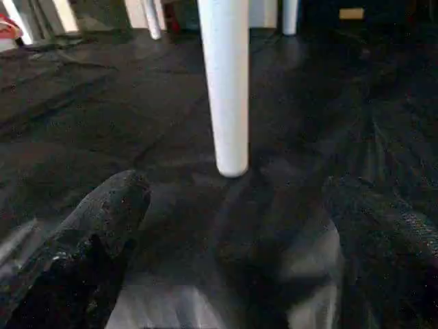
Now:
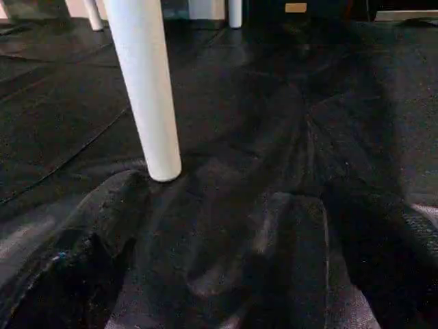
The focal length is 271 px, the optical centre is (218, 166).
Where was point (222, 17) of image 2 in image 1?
[273, 25]
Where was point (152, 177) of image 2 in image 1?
[220, 172]
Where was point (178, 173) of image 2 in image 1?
[245, 169]
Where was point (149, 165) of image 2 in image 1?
[219, 160]
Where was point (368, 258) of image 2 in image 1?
on the gripper
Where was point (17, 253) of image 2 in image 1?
hidden
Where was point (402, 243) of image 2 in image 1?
on the gripper
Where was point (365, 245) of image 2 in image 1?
on the gripper
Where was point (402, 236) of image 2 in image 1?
on the gripper
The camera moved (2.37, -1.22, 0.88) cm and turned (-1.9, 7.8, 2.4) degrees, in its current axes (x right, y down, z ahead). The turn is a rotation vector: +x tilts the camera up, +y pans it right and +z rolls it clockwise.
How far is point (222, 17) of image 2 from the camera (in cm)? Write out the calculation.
In image 1: (273, 25)
Lens distortion: small
Corrected for the turn = (273, 25) rotated by (1.9, -7.8, -2.4) degrees = (230, 14)
Disparity in x = 230 - 222 = 8 px, too small to triangulate
Depth by eye ~ 64.5 cm
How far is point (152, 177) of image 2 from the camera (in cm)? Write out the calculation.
In image 1: (220, 172)
Lens distortion: small
Corrected for the turn = (220, 172) rotated by (1.9, -7.8, -2.4) degrees = (183, 164)
Disparity in x = 183 - 152 = 31 px
Pixels from centre = 183 - 218 = -35 px
Depth = (focal length * move right - pixels from centre * move ahead) / disparity = (271 * 2.37 - (-35) * 0.88) / 31 = (642.27 - (-30.8)) / 31 = 673.07 / 31 = 21.7 cm
